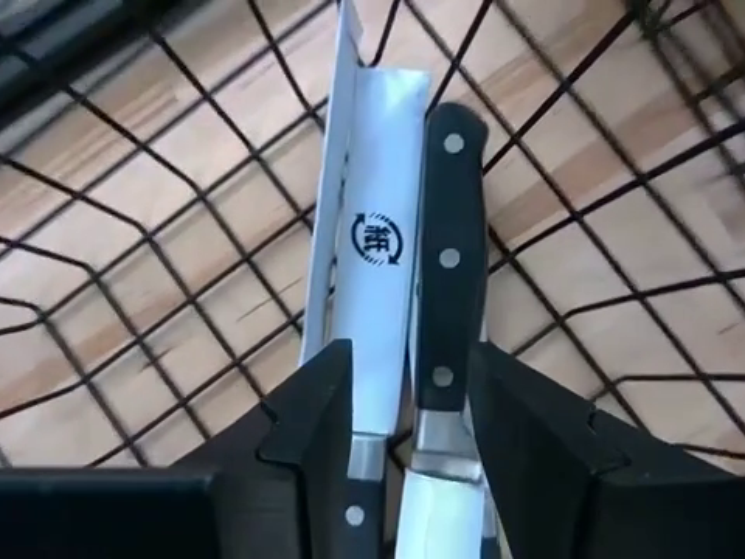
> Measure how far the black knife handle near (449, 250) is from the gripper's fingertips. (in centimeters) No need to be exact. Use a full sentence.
The distance separating the black knife handle near (449, 250) from the fingertips is 6 cm.
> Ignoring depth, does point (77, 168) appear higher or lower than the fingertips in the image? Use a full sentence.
In the image, point (77, 168) appears higher than the fingertips.
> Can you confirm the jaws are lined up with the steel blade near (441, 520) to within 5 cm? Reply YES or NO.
NO
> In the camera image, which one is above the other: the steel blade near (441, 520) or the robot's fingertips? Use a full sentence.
In the camera image, the robot's fingertips are above the steel blade near (441, 520).
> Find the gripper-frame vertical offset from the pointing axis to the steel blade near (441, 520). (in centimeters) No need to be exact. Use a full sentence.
The TCP, moving up or down in the tool frame to center on the steel blade near (441, 520), needs to go 7 cm down.
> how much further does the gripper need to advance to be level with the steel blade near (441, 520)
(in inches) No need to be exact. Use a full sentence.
For the fingertips to be even with the steel blade near (441, 520), the arm must advance 1 in.
